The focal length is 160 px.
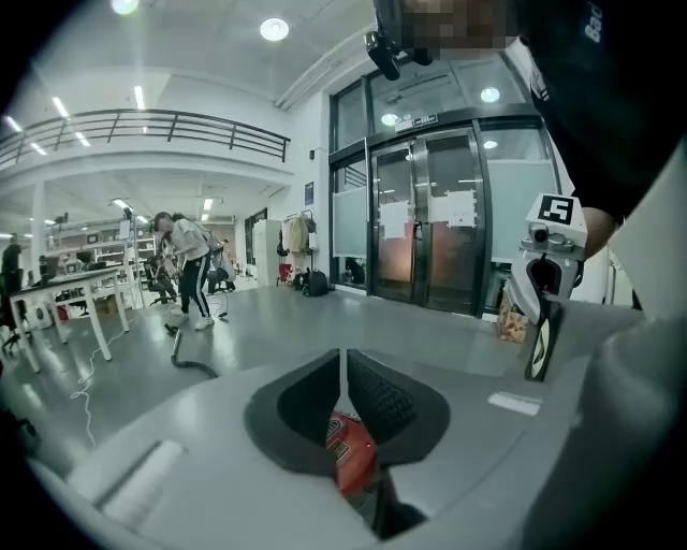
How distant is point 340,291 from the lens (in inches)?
124.44

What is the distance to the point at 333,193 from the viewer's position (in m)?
3.202

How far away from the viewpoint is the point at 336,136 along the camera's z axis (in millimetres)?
3017

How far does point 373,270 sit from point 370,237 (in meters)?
0.550

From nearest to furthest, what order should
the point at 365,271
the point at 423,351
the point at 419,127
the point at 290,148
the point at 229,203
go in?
the point at 423,351 < the point at 419,127 < the point at 365,271 < the point at 290,148 < the point at 229,203

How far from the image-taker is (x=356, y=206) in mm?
2848

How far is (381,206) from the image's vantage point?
97.74 inches

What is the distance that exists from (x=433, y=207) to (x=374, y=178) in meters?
1.124

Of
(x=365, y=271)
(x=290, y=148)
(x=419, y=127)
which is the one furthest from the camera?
(x=290, y=148)

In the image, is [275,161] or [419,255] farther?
[275,161]

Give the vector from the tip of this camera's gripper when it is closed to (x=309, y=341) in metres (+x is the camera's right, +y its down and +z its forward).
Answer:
(-0.315, 0.612, 1.338)

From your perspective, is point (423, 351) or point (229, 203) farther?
point (229, 203)

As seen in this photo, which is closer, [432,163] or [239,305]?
[432,163]

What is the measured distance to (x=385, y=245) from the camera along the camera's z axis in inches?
99.53

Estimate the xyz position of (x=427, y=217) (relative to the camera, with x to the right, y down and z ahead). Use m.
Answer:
(1.175, -0.734, 2.015)

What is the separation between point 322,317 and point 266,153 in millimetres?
4009

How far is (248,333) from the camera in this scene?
1.505 metres

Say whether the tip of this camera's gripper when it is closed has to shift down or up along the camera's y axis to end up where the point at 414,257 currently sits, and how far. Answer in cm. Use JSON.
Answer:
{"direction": "up", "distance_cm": 25.1}

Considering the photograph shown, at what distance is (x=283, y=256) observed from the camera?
369.7cm

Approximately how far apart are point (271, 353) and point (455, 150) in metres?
3.102

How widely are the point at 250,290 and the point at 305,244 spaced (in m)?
1.648

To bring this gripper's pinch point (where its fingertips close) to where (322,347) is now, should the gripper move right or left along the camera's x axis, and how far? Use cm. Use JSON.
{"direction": "left", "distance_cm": 18.0}

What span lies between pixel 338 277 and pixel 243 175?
301.0 cm

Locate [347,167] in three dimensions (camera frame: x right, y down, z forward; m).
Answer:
(0.103, -2.079, 2.916)

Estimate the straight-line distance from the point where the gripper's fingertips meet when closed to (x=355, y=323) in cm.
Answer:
178.4

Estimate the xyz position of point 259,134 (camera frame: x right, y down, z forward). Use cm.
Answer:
(-200.3, -330.0, 297.7)

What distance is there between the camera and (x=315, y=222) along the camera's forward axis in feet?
10.228
